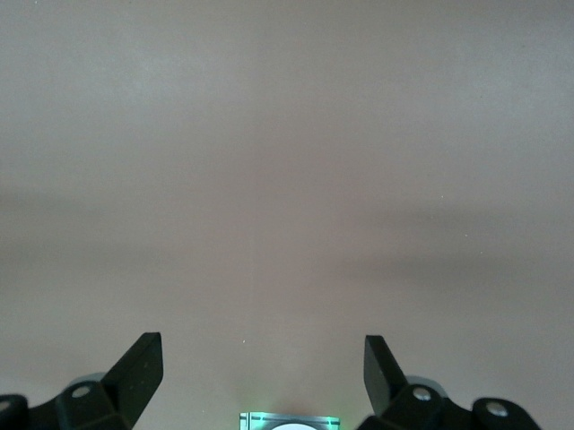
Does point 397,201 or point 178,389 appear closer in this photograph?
point 397,201

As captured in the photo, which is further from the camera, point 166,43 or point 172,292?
point 172,292

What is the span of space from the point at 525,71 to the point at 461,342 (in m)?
0.460

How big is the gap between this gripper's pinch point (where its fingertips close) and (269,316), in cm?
47.4

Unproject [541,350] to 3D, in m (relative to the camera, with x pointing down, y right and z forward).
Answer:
(0.244, 0.457, 0.624)

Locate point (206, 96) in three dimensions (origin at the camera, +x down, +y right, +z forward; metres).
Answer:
(-0.183, -0.126, 0.526)

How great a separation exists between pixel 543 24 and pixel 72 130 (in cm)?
72.0

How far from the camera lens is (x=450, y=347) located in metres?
0.627

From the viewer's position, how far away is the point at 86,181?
566 mm

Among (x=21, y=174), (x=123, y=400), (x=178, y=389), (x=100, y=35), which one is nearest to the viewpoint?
(x=123, y=400)

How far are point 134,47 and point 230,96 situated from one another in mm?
157

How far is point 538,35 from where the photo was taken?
493 millimetres

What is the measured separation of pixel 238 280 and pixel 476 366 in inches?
18.43

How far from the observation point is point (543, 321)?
0.609 m

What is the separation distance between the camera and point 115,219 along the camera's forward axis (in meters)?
0.581

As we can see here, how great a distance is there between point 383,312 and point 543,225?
0.300 m

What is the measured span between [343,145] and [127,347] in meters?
0.538

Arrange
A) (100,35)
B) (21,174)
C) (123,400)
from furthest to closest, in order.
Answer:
(21,174), (100,35), (123,400)

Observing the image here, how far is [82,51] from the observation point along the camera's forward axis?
514mm

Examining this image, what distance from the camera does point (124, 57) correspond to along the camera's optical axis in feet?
1.689

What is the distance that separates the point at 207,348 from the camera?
0.643 meters

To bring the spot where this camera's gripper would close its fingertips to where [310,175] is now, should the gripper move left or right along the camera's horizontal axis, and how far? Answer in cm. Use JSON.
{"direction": "right", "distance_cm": 4.5}

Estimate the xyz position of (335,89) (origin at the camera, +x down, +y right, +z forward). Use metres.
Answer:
(-0.191, 0.070, 0.519)

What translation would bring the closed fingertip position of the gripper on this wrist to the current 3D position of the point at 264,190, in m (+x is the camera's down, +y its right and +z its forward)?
(-0.102, -0.030, 0.398)

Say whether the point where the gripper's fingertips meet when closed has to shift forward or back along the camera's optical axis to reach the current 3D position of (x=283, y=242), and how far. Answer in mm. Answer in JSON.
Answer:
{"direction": "forward", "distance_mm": 420}

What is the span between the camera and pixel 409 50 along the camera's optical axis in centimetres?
50.2

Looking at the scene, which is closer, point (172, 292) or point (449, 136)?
point (449, 136)
